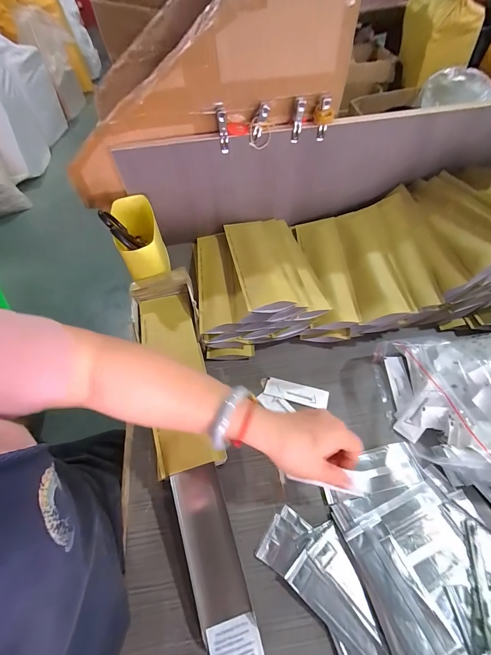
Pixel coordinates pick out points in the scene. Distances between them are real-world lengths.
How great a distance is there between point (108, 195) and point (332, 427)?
1.843 ft

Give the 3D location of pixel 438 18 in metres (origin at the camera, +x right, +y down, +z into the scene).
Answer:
(0.915, -1.462, 1.379)

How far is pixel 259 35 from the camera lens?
450 mm

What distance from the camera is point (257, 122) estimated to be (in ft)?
1.528

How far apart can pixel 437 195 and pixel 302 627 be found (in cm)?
66.2

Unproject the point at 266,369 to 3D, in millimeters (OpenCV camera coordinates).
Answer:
(33, 67, 460)

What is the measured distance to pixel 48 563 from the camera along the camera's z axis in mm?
194

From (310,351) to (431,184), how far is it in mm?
405

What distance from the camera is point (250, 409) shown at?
0.985 feet

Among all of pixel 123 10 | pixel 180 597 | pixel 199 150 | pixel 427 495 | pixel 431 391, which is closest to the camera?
pixel 180 597

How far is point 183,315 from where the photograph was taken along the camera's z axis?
473 mm

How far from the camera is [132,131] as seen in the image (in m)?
0.474

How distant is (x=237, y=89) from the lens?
461 mm

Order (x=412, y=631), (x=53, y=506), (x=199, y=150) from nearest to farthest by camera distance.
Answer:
(x=53, y=506), (x=412, y=631), (x=199, y=150)

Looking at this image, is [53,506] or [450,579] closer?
[53,506]

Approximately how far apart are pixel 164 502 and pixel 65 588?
166mm

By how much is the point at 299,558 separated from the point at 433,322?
1.299 ft

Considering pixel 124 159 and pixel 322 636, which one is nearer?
pixel 322 636

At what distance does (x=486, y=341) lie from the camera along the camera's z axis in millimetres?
395

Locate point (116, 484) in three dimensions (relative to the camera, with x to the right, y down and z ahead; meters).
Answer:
(-0.171, 0.207, 0.385)

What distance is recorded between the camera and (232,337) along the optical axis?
1.475 ft

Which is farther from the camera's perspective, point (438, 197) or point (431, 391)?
point (438, 197)

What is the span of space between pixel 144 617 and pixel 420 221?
0.680 m
